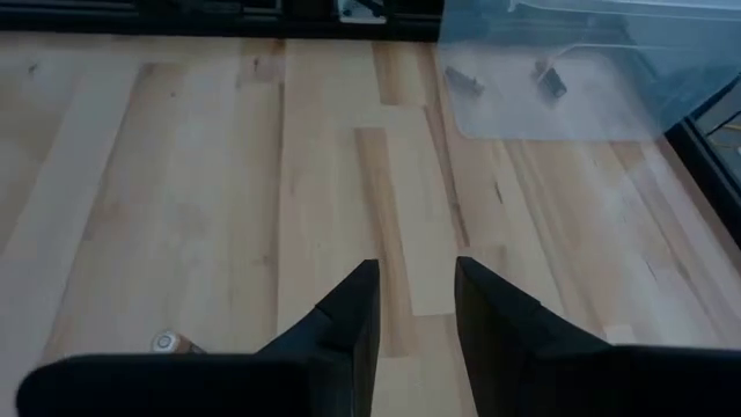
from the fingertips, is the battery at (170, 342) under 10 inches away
yep
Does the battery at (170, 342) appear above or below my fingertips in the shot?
below
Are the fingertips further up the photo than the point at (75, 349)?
yep
